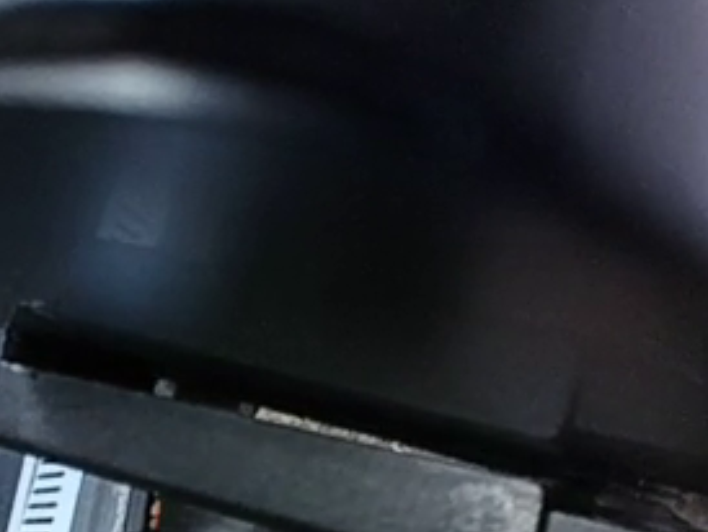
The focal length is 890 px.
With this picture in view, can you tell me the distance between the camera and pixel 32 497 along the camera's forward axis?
18.16 inches

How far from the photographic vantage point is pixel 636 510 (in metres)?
0.066

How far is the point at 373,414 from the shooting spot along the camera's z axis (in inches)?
2.64

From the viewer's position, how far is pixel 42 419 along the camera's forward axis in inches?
3.20

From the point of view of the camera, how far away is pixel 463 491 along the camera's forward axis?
0.065 metres

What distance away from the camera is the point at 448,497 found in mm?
66

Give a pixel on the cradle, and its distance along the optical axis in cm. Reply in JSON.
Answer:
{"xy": [347, 484], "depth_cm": 6.8}

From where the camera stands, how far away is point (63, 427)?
8.0cm

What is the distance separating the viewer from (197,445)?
0.240 feet
